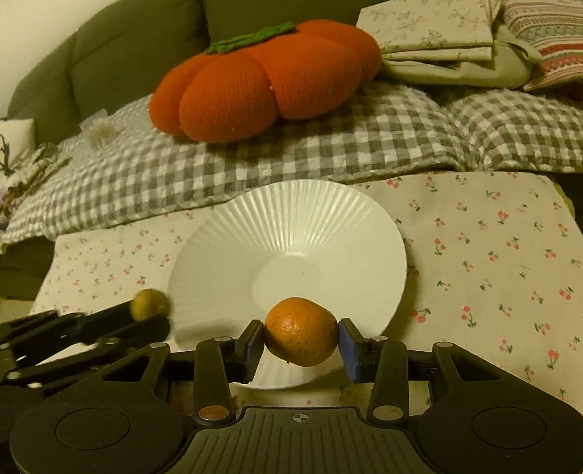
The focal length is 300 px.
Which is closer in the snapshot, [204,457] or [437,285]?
[204,457]

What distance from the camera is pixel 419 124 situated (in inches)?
13.67

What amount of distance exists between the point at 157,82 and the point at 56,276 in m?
0.652

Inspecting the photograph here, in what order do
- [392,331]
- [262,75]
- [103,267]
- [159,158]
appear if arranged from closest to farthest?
1. [392,331]
2. [262,75]
3. [103,267]
4. [159,158]

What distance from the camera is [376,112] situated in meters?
0.372

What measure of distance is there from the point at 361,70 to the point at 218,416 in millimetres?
395

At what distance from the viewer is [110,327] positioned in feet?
0.533

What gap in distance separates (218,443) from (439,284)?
0.245 metres

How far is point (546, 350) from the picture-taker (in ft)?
0.543

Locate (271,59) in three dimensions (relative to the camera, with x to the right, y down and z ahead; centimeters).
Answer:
(-2.6, -21.9, 31.9)

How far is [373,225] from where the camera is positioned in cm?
26.0

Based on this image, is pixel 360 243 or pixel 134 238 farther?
pixel 134 238

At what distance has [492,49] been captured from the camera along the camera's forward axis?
323 mm

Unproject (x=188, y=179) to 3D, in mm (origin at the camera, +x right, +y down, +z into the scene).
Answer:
(-141, -80, 387)

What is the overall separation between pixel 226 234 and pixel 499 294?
10.90 inches

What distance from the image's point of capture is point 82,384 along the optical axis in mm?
56

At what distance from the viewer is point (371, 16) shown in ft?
1.665

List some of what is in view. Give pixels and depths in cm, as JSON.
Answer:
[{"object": "grey checked blanket", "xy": [301, 146], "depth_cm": 36.5}, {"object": "cherry-print tablecloth", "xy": [501, 258], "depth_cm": 23.6}, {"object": "orange pumpkin cushion", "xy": [269, 79], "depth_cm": 31.7}]
